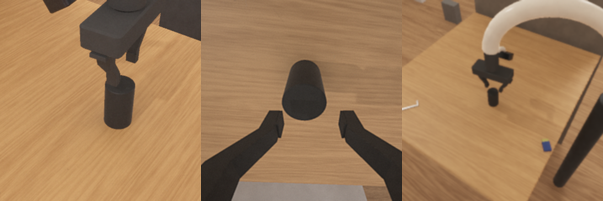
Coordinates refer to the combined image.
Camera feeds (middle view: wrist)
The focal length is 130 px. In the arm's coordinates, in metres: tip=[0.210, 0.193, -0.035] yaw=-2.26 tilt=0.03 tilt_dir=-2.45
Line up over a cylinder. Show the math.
Cylinder: pixel (304, 91)
Going straight down, the gripper lands at: (310, 104)
Offset right in the picture ≈ -0.004 m
Offset up in the picture ≈ 0.013 m
Picture right, in the arm's axes = (cos(yaw), sin(yaw)) = (cos(-2.26), sin(-2.26)) = (-0.636, -0.772)
Picture up, in the arm's axes = (-sin(yaw), cos(yaw)) = (0.772, -0.636)
Move = offset right × picture right + offset up × picture up = -0.004 × (-0.636, -0.772) + 0.013 × (0.772, -0.636) = (0.013, -0.005) m
New position = tip + move = (0.210, 0.193) + (0.013, -0.005) = (0.223, 0.188) m
Distance to move = √(0.013² + (-0.005)²) = 0.014 m
Already lined up (within 0.02 m)? 0.014 < 0.02, so yes
